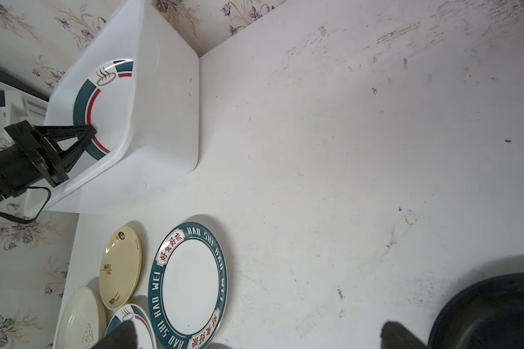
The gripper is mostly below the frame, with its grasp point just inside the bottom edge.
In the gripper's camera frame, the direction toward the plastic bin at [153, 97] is up.
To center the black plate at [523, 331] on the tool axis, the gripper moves 19.9 centimeters right and 8.4 centimeters down.
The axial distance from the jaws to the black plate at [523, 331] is 6.3 centimeters.
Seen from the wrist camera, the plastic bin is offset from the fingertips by 15.2 centimeters left.
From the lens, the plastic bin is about 37.1 centimeters away.
